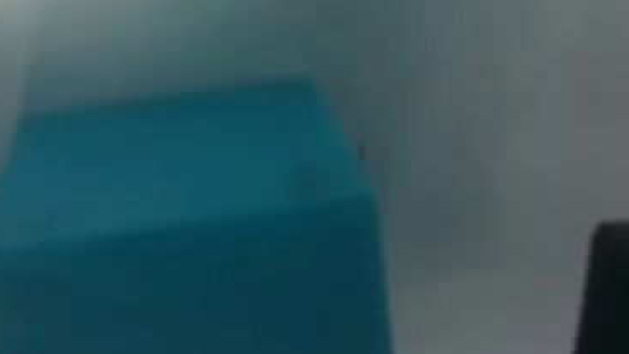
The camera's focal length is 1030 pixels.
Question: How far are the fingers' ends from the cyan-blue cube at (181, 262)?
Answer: 0.7 in

